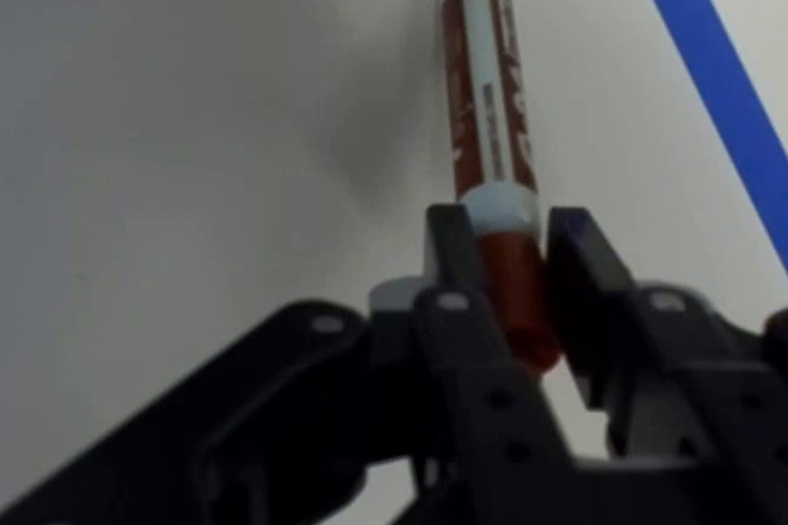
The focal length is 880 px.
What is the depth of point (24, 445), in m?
0.172
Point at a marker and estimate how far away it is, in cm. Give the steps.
Pixel: (485, 80)
Edge pixels: (454, 166), (531, 156)
Apparent size = sqrt((531 - 454)^2 + (166 - 156)^2) = 78 px
Actual size: about 1.6 cm
Depth = focal length * actual size / apparent size = 880 * 1.6 / 78 = 18.1 cm
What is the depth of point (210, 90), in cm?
20.5
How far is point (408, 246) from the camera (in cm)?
21.7
